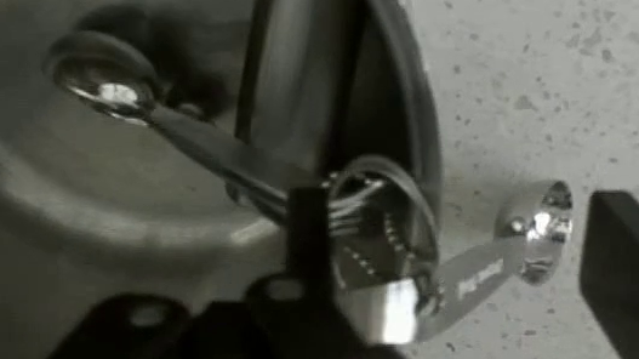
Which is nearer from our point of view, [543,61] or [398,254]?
[398,254]

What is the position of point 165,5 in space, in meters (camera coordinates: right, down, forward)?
(-0.046, -0.052, 0.261)

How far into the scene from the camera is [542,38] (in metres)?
0.258

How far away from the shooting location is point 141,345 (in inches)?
4.29

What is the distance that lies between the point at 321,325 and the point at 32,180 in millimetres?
190

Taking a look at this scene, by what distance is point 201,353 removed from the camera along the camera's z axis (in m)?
0.117

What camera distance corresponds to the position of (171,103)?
26.7cm

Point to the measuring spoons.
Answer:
(472, 284)

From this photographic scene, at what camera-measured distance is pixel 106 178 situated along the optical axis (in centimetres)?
28.2

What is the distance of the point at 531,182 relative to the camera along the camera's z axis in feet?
0.918

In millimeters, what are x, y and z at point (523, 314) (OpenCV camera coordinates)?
(68, 45, 303)

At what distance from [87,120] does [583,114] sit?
152 mm

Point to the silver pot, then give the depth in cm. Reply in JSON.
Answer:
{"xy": [410, 70], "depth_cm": 15.5}

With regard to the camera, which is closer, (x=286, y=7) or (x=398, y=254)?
(x=398, y=254)

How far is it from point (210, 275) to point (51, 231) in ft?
0.169

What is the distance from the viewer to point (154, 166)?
0.280 meters

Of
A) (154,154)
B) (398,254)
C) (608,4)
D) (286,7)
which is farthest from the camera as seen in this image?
(154,154)

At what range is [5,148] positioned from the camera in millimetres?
278

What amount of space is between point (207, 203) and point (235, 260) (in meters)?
0.020
